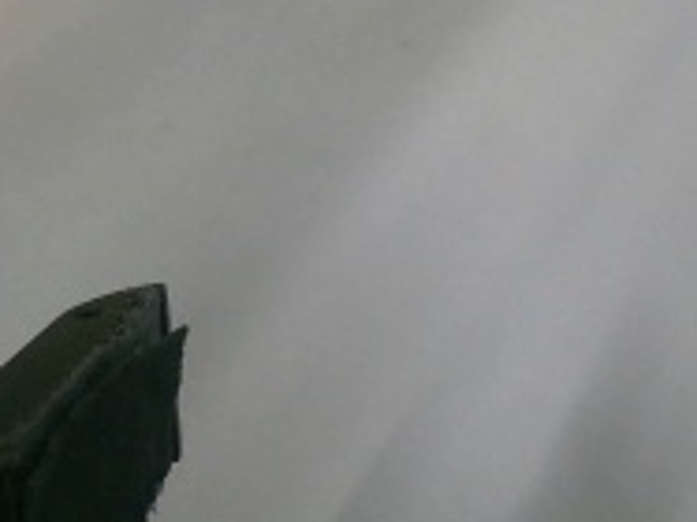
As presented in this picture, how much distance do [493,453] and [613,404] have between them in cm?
2.5

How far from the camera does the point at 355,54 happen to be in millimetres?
201

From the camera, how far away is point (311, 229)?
0.173 m

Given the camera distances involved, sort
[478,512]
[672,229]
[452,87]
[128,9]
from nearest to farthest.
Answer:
1. [478,512]
2. [672,229]
3. [452,87]
4. [128,9]

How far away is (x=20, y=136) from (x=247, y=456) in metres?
0.096

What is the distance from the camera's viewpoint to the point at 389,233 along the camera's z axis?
0.171 meters

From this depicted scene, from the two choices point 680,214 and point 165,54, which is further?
point 165,54

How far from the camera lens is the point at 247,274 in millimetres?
168

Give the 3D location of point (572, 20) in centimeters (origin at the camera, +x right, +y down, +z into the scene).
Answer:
(5.8, -6.1, 20.4)

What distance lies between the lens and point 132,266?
17.0cm

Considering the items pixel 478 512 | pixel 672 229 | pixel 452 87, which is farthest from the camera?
pixel 452 87

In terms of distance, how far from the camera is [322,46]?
0.203 meters

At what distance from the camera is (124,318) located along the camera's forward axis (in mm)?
85

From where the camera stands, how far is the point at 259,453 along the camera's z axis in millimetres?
147

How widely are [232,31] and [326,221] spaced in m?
0.064

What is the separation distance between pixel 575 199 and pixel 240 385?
81 mm

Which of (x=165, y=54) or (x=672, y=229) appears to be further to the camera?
(x=165, y=54)

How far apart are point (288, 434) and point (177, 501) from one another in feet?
0.073

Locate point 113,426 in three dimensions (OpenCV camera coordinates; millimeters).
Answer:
(-22, 16, 79)

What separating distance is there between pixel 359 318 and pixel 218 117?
0.063m

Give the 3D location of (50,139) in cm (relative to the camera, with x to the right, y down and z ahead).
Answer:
(-6.7, -2.7, 19.0)

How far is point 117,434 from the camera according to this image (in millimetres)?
80

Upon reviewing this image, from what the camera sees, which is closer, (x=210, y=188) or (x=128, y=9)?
(x=210, y=188)
